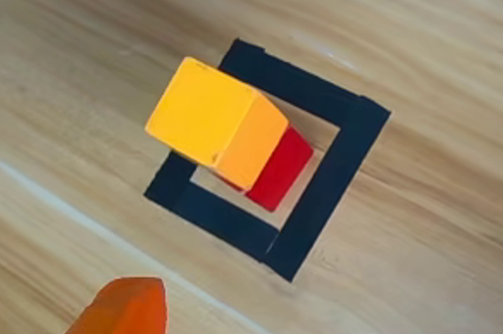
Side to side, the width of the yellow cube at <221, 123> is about 3.8 cm.
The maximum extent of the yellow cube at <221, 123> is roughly 5.3 cm.
